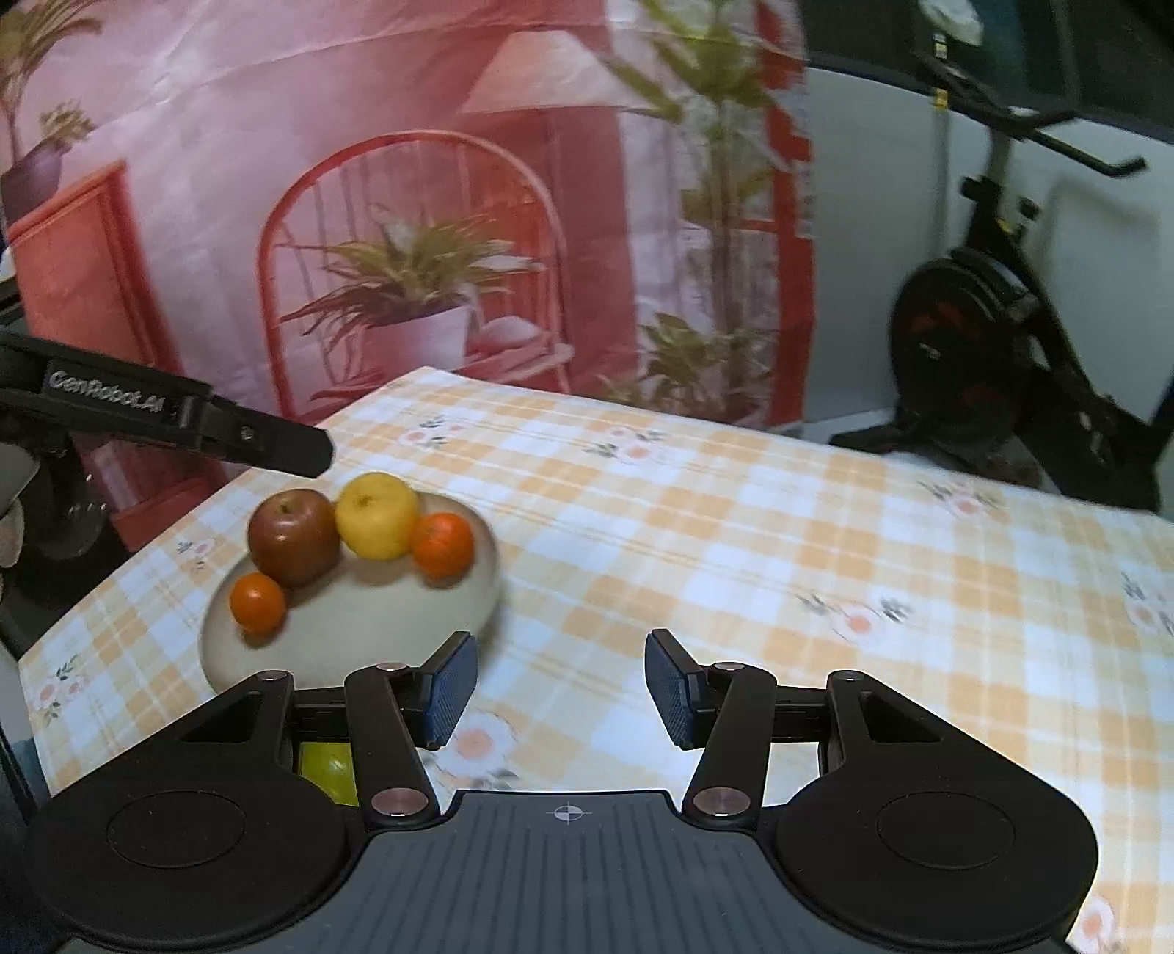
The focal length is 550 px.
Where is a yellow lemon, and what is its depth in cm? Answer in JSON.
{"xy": [378, 513], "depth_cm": 31.5}
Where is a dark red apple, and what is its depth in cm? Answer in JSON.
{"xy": [294, 535], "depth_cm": 31.2}
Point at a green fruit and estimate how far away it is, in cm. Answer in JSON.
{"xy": [327, 771], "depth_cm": 18.6}
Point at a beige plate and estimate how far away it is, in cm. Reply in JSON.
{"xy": [367, 632], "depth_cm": 30.2}
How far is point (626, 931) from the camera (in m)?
0.039
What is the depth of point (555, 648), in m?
0.284
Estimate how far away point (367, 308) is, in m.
0.643
